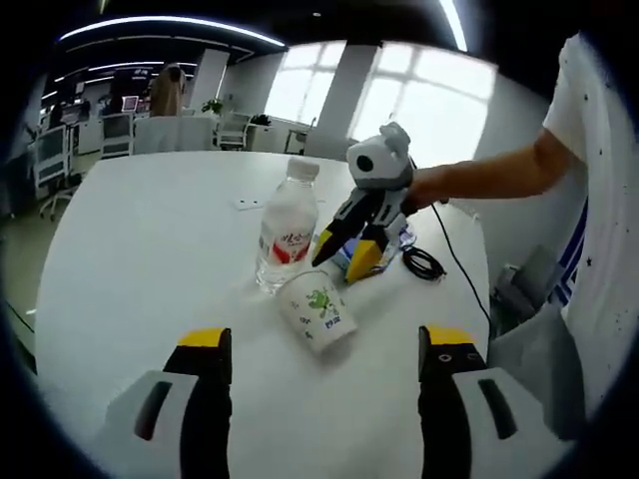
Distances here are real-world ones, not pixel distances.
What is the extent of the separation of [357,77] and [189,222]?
10.651ft

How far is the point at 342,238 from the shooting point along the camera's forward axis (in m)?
0.277

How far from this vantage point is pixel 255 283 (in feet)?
0.901

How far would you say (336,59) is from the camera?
8.624 feet

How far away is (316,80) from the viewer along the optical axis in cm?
299.9

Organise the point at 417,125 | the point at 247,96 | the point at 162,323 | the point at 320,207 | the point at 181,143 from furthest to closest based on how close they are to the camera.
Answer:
1. the point at 247,96
2. the point at 417,125
3. the point at 181,143
4. the point at 320,207
5. the point at 162,323

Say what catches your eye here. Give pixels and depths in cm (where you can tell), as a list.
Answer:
- white worktop [129,259]
- paper cup [318,310]: 20.1 cm

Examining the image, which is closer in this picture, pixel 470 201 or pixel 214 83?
pixel 470 201

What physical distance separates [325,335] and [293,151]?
336.3cm

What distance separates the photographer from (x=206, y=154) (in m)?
0.760

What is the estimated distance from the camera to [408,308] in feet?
1.067

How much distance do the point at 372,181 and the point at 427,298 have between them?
0.842 ft

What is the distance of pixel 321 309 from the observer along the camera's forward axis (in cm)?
20.2

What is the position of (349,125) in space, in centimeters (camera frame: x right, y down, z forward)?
(35.8, -163.9, 274.4)

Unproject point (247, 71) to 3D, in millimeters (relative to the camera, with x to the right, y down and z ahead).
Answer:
(-2142, -4551, 4113)

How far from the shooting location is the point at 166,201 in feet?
1.204

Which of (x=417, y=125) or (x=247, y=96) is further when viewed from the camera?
(x=247, y=96)

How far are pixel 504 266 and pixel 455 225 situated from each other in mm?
1018
